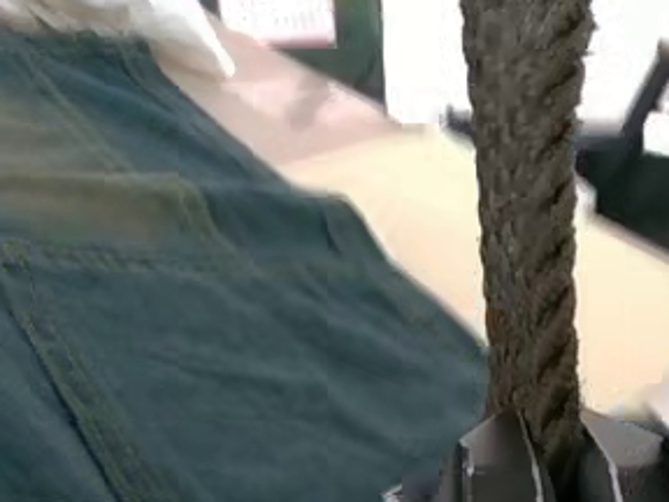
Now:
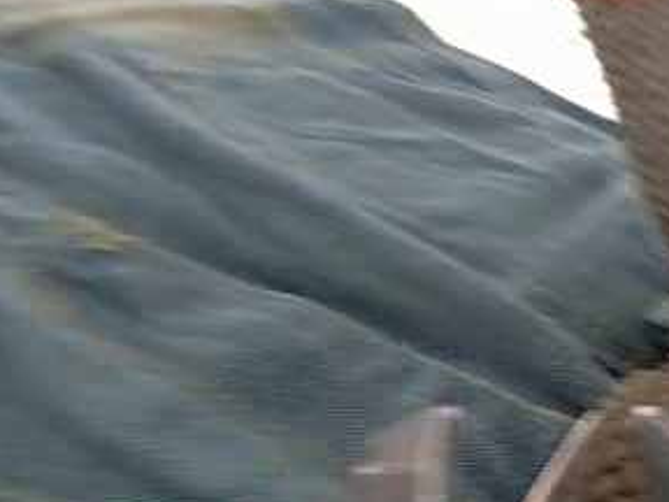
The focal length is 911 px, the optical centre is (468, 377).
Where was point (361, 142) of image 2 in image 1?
[209, 378]
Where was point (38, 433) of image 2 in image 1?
out of view
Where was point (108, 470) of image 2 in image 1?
out of view
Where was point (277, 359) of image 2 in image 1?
out of view
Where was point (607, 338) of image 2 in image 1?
out of view
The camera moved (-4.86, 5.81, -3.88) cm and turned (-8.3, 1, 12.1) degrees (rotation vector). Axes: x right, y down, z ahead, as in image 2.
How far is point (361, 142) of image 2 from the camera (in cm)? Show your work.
Same point in image 1: (209, 378)
Lens distortion: small
Corrected for the turn = (209, 378) rotated by (8.3, -1, -12.1) degrees = (182, 303)
Parallax in x = 182 − 361 = -179 px
Pixels from centre = 182 − 468 = -286 px
Depth = (focal length × move right − pixels from centre × move ahead) ÷ parallax = (911 × (-4.86) − (-286) × (-3.88)) ÷ (-179) = (-4427.46 − 1109.68) ÷ (-179) = -5537.14 ÷ (-179) = 30.9 cm
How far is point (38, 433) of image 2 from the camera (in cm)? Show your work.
Same point in image 1: out of view, so can't triangulate
Estimated depth ≈ 16.2 cm
